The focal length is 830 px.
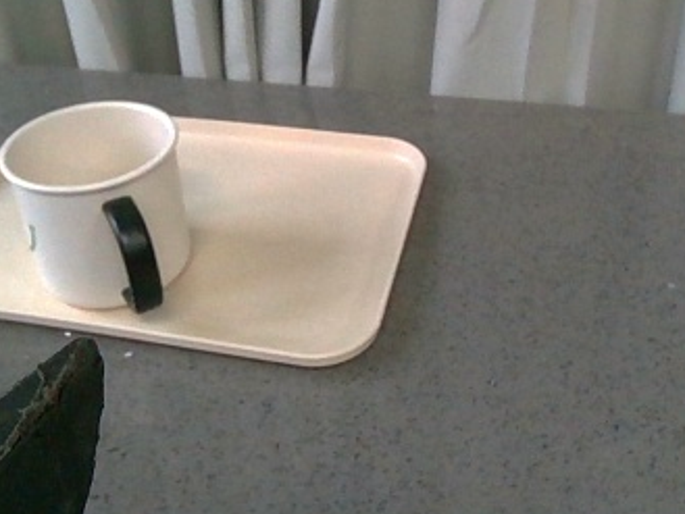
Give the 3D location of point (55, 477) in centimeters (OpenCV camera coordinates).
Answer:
(-3.0, 2.3, 9.0)

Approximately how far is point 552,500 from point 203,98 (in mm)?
456

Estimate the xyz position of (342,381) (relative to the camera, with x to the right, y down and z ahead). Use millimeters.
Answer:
(0, 63, 430)

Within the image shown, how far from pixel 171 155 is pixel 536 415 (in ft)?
0.775

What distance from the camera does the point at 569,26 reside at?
61.5 cm

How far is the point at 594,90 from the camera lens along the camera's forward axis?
64.8 cm

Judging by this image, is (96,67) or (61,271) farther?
(96,67)

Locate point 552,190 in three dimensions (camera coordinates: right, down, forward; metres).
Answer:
(0.145, -0.046, 0.563)

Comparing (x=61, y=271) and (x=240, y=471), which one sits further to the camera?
(x=61, y=271)

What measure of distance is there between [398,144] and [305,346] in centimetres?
20.4

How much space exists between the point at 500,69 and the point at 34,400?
0.600 meters

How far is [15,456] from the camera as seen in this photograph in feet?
0.266

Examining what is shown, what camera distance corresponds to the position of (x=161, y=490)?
383 mm

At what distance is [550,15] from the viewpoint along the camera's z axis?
602 mm

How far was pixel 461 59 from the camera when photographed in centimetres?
64.2

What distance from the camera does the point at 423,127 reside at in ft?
2.101

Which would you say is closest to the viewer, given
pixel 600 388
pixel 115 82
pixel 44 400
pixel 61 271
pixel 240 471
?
pixel 44 400

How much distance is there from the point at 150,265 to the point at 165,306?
0.058m

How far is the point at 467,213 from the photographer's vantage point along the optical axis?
54.6 cm

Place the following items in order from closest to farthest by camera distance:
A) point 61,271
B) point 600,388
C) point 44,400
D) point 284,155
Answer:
point 44,400, point 600,388, point 61,271, point 284,155

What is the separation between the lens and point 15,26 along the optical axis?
760mm

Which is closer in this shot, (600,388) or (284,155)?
(600,388)

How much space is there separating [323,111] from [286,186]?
0.114 metres
